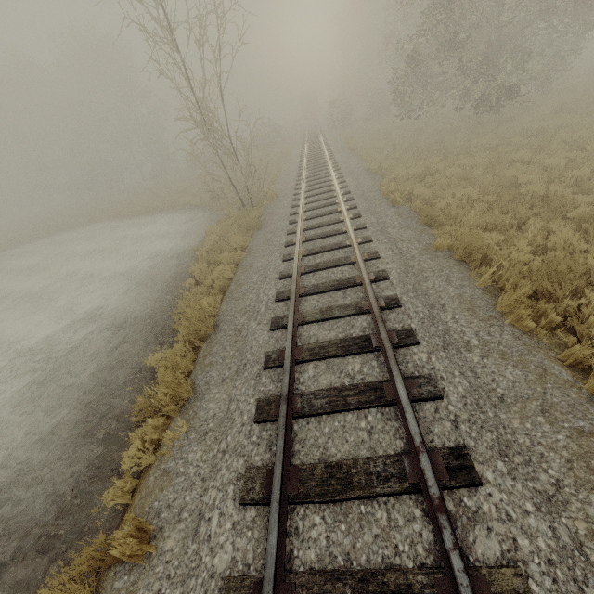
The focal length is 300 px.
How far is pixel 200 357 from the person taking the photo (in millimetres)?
6078

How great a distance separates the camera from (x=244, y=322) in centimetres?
655

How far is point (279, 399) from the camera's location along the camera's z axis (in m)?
4.28

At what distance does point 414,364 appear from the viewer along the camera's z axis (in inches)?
167

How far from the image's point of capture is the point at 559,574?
7.55 ft

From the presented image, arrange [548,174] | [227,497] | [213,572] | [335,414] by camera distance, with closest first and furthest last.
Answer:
[213,572]
[227,497]
[335,414]
[548,174]

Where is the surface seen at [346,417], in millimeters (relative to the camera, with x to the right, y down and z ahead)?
(643, 1556, 3844)

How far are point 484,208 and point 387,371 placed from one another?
7.13m

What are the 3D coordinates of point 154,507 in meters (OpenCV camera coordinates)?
(-1.78, 2.62, 3.70)

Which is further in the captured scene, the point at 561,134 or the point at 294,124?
the point at 294,124

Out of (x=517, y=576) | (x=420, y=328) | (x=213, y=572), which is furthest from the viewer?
(x=420, y=328)

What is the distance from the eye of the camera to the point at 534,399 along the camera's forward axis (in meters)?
3.56

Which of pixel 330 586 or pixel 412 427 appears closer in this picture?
pixel 330 586

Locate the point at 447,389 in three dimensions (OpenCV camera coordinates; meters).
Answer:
(1.93, 1.18, 3.80)

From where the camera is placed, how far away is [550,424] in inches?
130

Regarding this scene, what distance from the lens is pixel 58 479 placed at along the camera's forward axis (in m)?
5.14

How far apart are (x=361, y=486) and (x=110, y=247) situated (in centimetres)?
2050

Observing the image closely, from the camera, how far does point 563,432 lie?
10.5ft

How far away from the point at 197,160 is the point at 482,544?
1358 centimetres

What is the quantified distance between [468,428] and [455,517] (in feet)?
3.12

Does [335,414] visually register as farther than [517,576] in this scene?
Yes

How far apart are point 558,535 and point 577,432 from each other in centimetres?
116

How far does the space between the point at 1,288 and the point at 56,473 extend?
1822 centimetres
